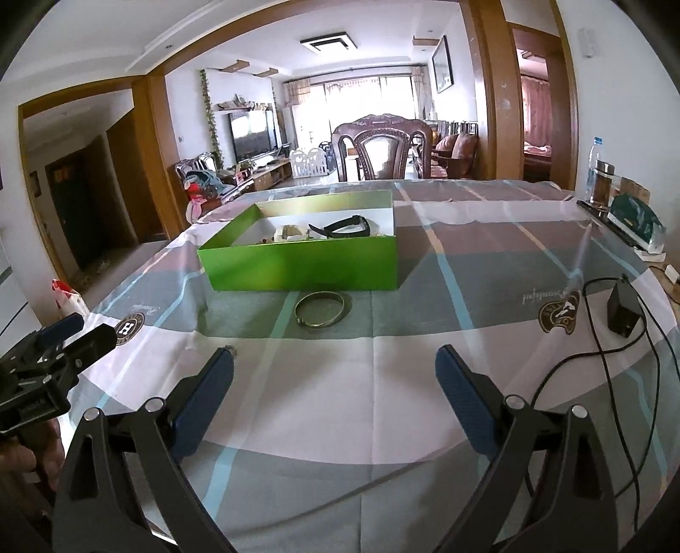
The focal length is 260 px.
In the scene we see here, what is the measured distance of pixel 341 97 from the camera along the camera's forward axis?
4807 millimetres

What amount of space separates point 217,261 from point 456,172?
2645 millimetres

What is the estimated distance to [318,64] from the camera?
4135 mm

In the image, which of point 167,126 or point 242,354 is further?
point 167,126

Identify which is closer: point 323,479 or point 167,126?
point 323,479

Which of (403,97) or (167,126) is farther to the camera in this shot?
(403,97)

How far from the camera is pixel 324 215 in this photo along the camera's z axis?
484 mm

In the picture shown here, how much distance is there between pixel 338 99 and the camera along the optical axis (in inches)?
190.90

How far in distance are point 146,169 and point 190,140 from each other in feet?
2.606

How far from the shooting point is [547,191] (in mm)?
579

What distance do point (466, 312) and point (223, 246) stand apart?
370 millimetres

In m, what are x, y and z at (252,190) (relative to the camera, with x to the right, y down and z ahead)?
(-1.284, -1.327, 3.723)

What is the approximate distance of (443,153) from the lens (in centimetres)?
268.5

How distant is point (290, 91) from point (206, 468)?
655.3 cm

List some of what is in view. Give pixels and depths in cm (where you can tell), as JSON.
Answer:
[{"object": "black watch", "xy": [344, 228], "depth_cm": 47.3}, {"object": "black adapter", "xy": [623, 311]}, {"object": "carved chair", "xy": [381, 149], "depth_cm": 103.6}, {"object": "bronze bangle", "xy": [323, 309]}, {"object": "bottle", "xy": [595, 170]}, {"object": "green tissue box", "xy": [636, 223]}]

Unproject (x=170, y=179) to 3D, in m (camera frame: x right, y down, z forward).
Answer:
(-2.093, -1.227, 2.658)

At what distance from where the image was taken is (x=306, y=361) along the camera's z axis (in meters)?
0.247

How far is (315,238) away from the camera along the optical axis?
469 mm
